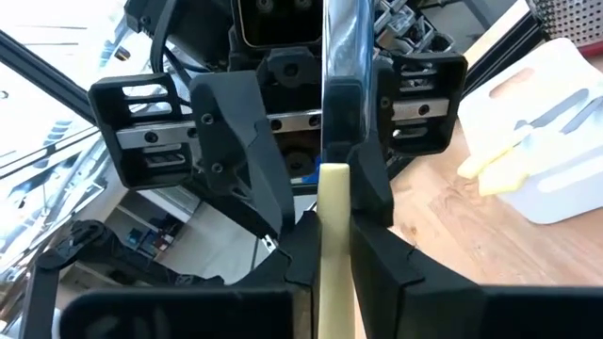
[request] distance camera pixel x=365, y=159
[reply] 112 mm
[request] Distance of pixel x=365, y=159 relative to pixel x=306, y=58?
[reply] 77 mm
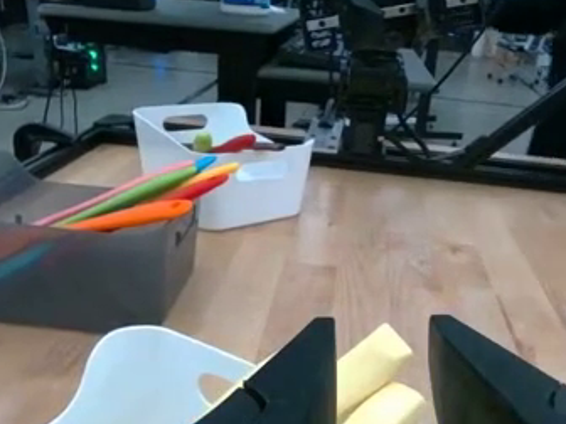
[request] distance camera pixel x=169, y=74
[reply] 4964 mm
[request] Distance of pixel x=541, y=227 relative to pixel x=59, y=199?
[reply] 501 mm
